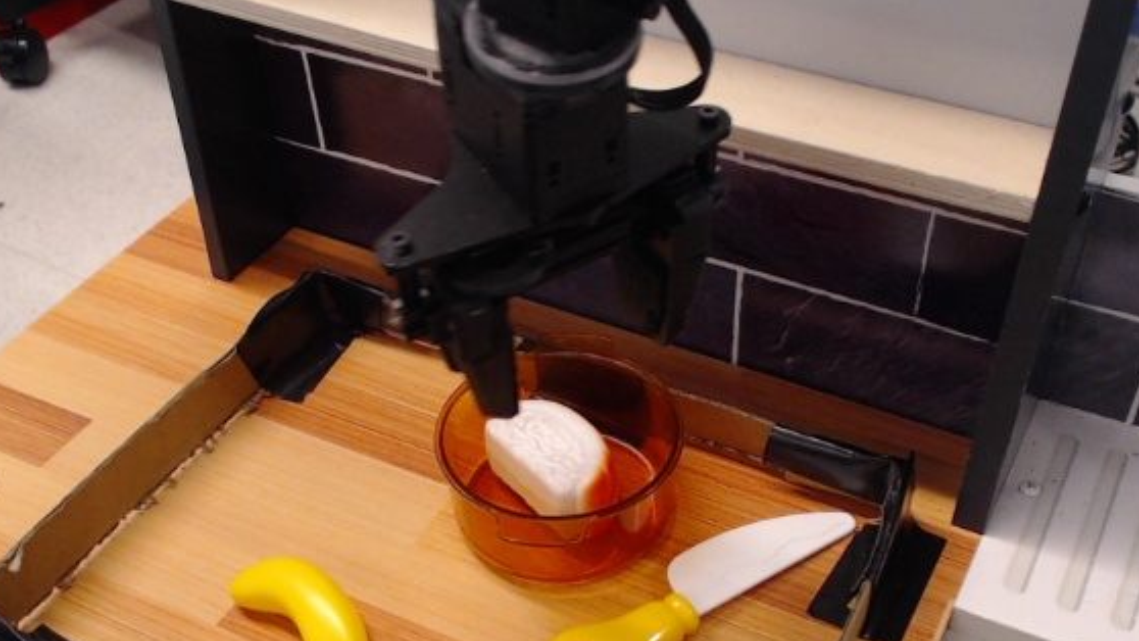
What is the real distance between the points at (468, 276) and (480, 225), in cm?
1.4
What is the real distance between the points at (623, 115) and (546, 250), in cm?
4.5
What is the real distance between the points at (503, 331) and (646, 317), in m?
0.06
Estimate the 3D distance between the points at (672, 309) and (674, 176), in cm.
4.1
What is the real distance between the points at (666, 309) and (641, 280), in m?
0.01
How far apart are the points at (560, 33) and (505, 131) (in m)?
0.04
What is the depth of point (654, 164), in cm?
32.3
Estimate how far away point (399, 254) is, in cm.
30.1
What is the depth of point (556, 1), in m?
0.26
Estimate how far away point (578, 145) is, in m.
0.30
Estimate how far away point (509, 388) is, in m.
0.34
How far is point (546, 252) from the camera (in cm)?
32.9
